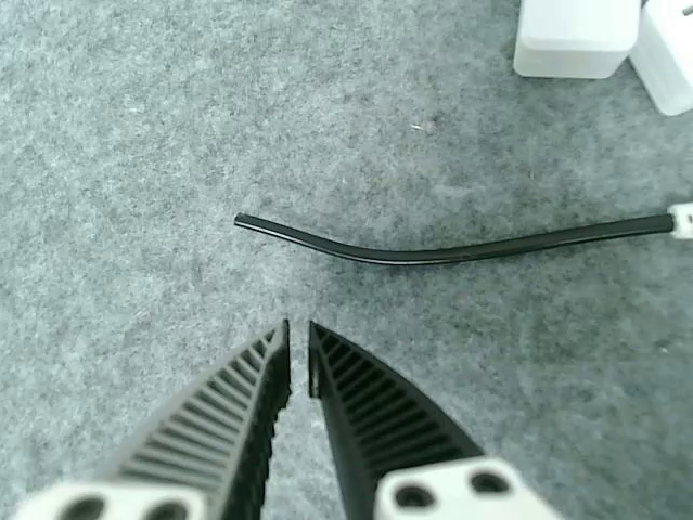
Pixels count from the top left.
Check whether point x=679, y=187 lies at a greater depth than point x=207, y=196. Answer in JSON. Answer: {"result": false}
Range to point x=23, y=443? (Unit: mm) Answer in JSON. Answer: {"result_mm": 178}
What depth would a depth sensor at the camera report for point x=205, y=69? (Unit: mm) Answer in JSON. Answer: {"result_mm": 181}
Find out if point x=274, y=360 is farther than 57 millimetres from the camera
Answer in JSON. Answer: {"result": true}
Say which is more distant from the camera: point x=111, y=495 or point x=374, y=411. Answer in JSON. Answer: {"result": "point x=374, y=411"}
Can you measure point x=205, y=69 to point x=207, y=196? (Unit: mm) Answer in JSON. Answer: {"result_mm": 48}
